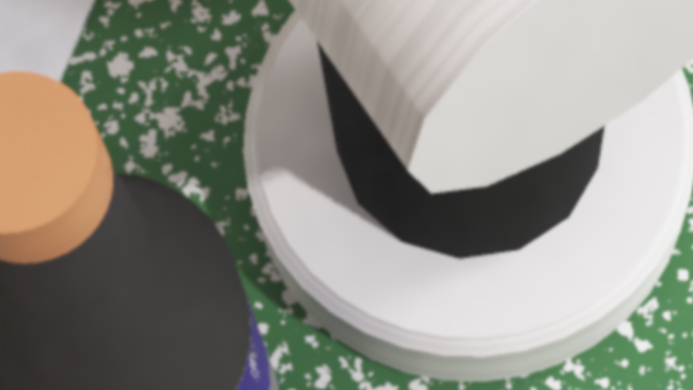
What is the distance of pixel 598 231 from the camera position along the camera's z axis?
0.559 meters

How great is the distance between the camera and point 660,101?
0.570 m

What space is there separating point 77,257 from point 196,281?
2.13 inches

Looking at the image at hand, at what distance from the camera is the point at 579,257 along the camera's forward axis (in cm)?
55.7

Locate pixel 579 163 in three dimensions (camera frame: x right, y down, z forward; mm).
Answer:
(59, -8, 526)

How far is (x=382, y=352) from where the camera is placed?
0.570m

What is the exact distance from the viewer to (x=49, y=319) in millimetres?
407

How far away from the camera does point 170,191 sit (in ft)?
1.484

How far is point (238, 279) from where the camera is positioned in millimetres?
451

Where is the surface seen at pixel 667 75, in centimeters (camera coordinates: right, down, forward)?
(6.9, -2.5, 44.6)

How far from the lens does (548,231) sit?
55.9 centimetres

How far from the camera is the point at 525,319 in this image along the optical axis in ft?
1.810

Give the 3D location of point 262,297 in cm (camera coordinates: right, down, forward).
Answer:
(-2.4, 2.9, 59.5)
